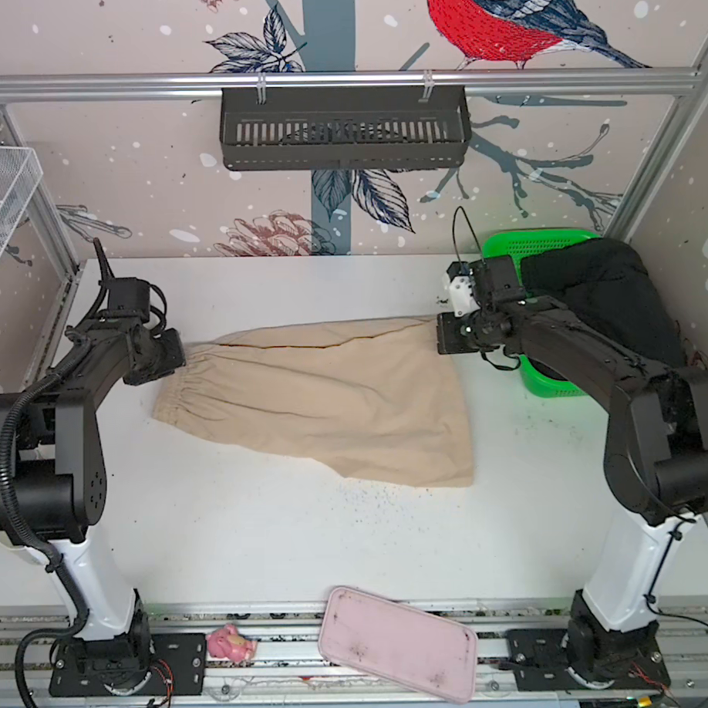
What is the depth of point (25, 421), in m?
0.54
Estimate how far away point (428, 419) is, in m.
0.94
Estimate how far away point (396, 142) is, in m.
1.06
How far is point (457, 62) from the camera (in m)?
0.95
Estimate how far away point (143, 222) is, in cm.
119.6
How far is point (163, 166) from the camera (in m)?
1.09
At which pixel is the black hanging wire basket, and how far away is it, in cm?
(286, 127), 95.3 cm
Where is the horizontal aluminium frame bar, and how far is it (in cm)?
(239, 85), 93.7 cm
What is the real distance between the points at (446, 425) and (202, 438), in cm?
41.1
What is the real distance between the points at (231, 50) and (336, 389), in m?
0.60
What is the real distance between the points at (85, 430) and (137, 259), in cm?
78.8
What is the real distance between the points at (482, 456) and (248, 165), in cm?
62.1
